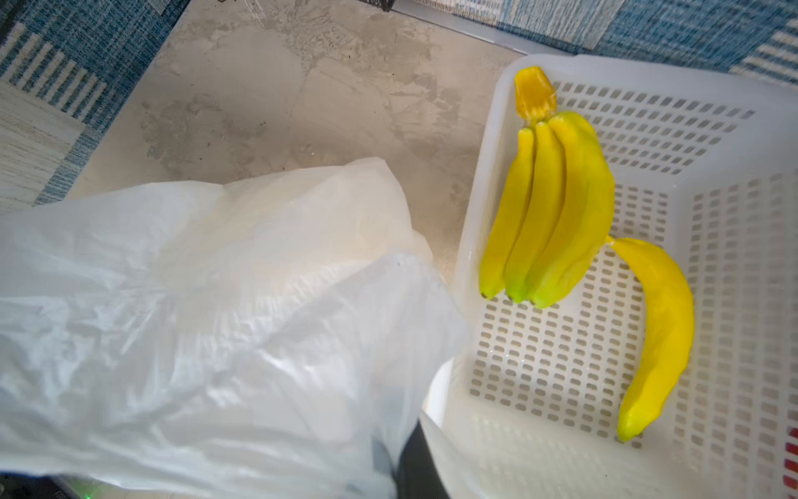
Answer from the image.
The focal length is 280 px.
Measured along the approach axis, the fingertips are short of the white basket at <699, 132> by 22.7 cm.
Horizontally, the white basket at <699, 132> is offset from the gripper to the right.
Pointing the fingers straight at the banana at <513, 203> calls for a shift of 10.9 cm right and 0.5 cm up.
The forward offset of the banana at <513, 203> from the gripper's fingertips along the gripper's pointing direction is 19.0 cm.
To bring the jaws onto the white basket at <699, 132> vertically in the wrist view, the gripper should travel 6.0 cm up.
